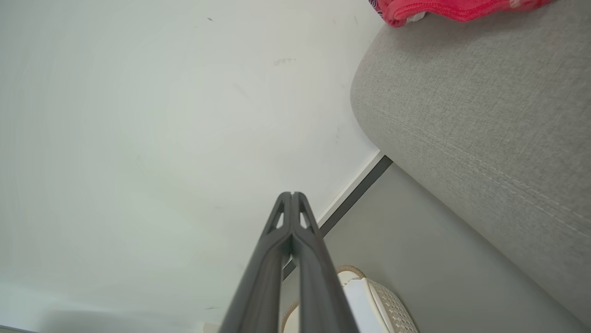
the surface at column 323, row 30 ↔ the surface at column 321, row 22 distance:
15 millimetres
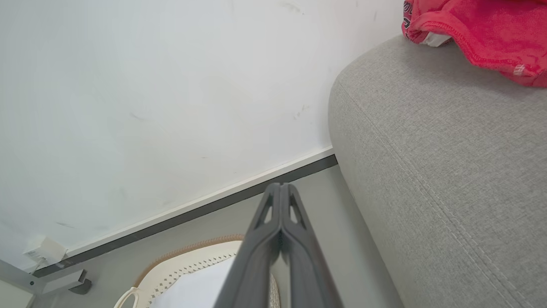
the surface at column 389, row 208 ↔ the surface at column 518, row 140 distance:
121 millimetres
